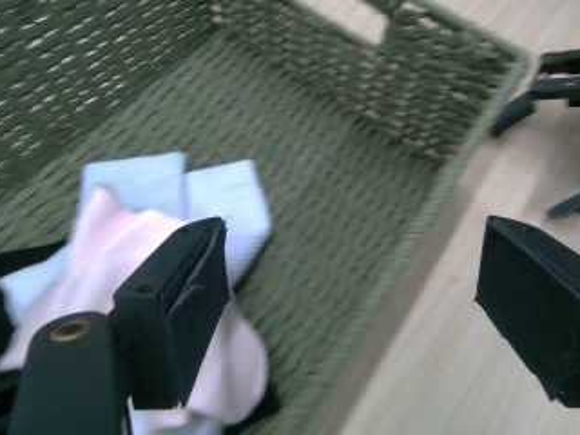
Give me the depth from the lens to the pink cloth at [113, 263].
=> 21.1 cm
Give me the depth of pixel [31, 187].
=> 28.5 cm
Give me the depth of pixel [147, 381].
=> 7.1 cm
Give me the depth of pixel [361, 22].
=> 37.8 cm
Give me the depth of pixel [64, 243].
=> 26.3 cm
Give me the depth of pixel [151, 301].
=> 6.8 cm
